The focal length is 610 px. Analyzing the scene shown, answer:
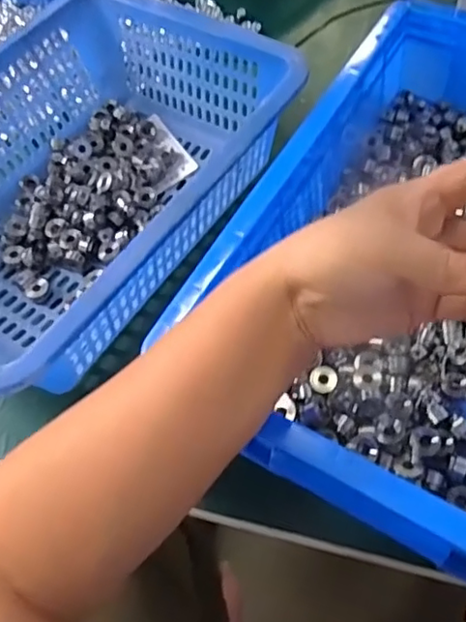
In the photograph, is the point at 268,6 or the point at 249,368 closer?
the point at 249,368

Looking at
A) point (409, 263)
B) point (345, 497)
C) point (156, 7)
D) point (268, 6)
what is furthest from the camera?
point (268, 6)

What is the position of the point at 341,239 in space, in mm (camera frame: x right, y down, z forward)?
(54, -36, 300)

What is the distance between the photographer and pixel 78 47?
1.953 feet

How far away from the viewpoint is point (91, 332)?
1.452ft

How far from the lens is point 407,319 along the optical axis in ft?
1.074

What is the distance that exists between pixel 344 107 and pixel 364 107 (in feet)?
0.210

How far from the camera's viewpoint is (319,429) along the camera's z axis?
0.436m

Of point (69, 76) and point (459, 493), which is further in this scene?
point (69, 76)

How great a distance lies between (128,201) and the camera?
55.4cm

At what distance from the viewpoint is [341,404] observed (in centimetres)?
43.2

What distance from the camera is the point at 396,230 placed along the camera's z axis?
295mm

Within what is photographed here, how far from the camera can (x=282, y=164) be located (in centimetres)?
44.5

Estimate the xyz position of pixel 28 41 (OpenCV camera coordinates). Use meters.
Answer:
(-0.188, -0.248, 0.552)

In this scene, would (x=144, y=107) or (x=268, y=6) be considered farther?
(x=268, y=6)

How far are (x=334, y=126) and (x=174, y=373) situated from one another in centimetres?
27.2

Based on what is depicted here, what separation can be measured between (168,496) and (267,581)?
0.824m

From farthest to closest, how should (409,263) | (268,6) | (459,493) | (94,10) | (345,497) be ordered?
(268,6) → (94,10) → (459,493) → (345,497) → (409,263)

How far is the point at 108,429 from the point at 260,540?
2.734 feet

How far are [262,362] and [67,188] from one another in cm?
33.5

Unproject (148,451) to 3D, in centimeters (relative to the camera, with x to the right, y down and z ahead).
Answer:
(-4.1, 6.8, 30.4)

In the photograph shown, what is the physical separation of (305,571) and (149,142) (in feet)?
2.532

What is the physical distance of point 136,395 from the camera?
310mm
